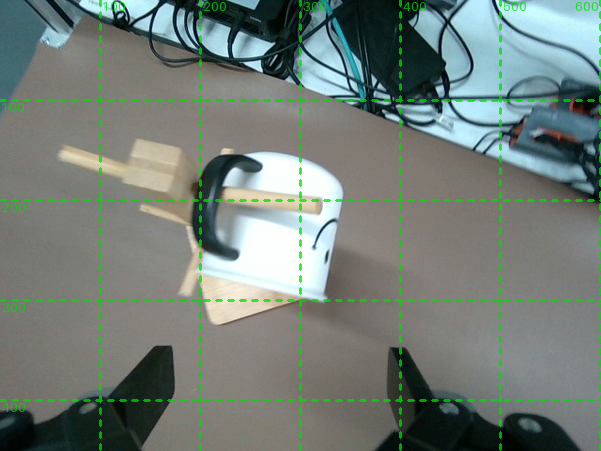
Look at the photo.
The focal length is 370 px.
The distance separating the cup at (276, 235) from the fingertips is 8.5 centimetres.
